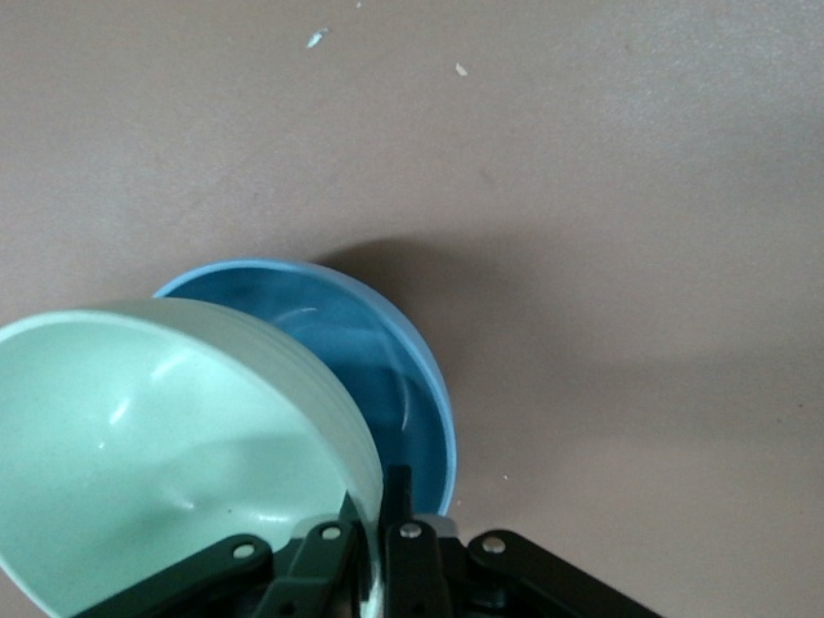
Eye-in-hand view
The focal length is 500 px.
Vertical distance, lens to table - 19.9 cm
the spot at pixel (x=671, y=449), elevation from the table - 0.0 cm
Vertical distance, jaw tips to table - 6.5 cm
